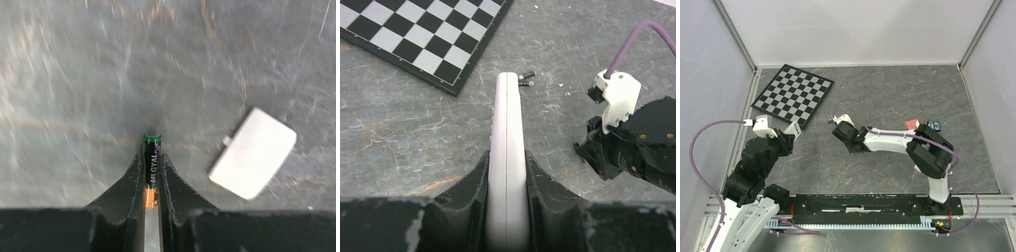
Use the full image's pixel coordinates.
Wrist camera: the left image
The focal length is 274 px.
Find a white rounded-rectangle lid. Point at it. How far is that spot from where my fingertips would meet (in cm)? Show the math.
Where the fingertips would meet: at (152, 159), depth ≈ 15.0 cm
White rounded-rectangle lid: at (252, 161), depth ≈ 16.0 cm
Forward = object depth - fingertip depth = 16.0 - 15.0 = 1.0 cm
Right of the fingertips ≈ 5.9 cm
Down from the fingertips ≈ 0.3 cm
Straight-line distance = sqrt(forward^2 + right^2 + down^2) = sqrt(1.0^2 + 5.9^2 + 0.3^2) = 6.0 cm
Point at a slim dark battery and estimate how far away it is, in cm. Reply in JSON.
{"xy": [152, 159], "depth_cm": 13.6}
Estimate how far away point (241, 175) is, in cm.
16.2
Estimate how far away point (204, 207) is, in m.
0.084
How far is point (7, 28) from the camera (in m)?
0.124
